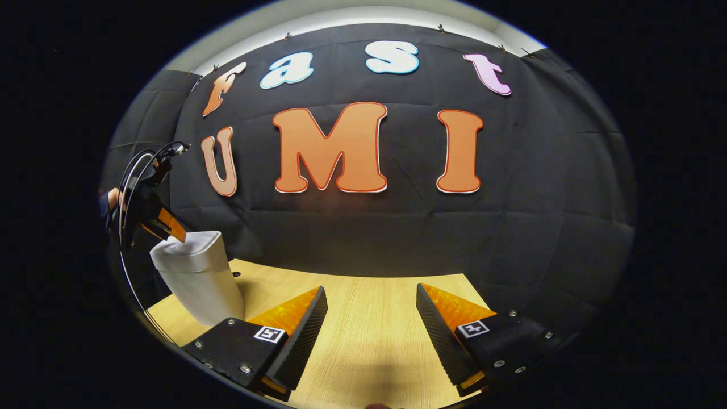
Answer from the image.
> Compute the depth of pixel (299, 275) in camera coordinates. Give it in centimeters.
65.2 centimeters or so.
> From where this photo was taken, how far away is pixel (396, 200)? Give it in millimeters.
Depth: 546 millimeters.
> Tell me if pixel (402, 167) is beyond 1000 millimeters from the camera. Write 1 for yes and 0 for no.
0
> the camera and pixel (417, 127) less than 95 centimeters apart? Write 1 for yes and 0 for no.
1
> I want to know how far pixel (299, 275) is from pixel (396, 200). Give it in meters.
My estimate is 0.497 meters.
